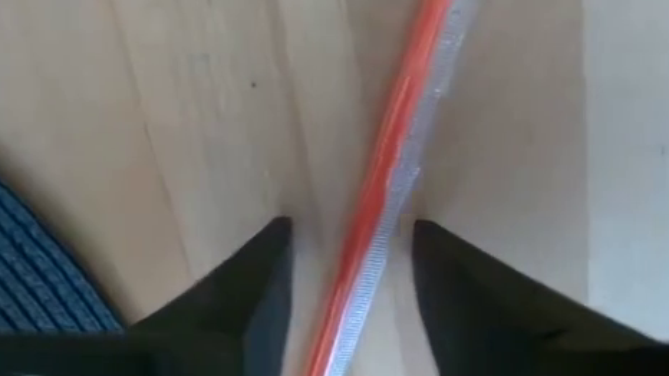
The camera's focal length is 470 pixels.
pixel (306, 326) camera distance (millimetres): 116
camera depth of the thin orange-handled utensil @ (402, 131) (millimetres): 104
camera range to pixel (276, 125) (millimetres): 100
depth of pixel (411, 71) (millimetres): 101
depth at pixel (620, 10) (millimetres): 101
